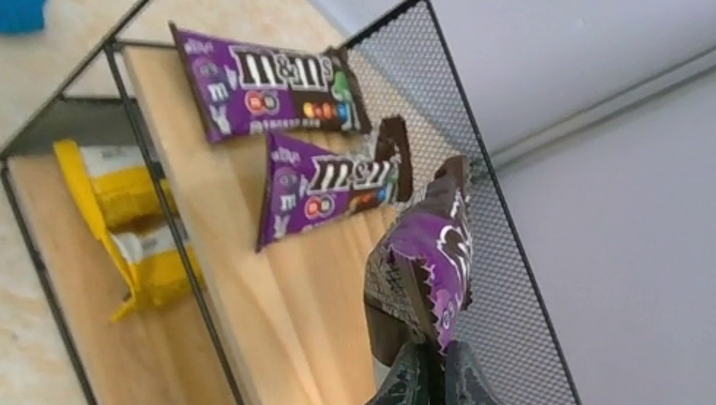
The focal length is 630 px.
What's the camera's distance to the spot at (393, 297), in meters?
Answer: Estimated at 0.145 meters.
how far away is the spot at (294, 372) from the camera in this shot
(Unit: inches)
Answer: Approximately 13.2 inches.
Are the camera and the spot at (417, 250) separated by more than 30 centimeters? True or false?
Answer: false
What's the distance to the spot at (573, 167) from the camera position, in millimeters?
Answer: Its depth is about 733 millimeters.
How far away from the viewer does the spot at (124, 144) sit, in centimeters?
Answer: It's about 47.1 centimeters away.
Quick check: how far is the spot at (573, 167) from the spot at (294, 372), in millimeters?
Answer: Around 510 millimeters.
